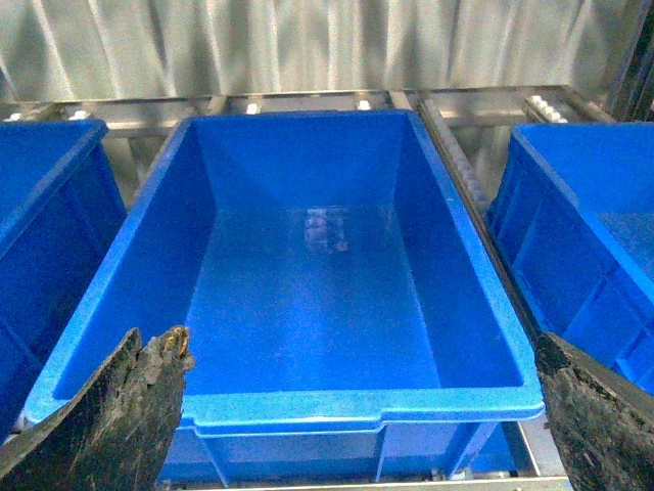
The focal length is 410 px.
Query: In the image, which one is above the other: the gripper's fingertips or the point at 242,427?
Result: the gripper's fingertips
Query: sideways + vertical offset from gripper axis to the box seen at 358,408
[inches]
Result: right 0.5 in and down 5.8 in
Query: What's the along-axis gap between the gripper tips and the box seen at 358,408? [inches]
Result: 3.9 in
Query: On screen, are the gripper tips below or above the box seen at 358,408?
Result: above
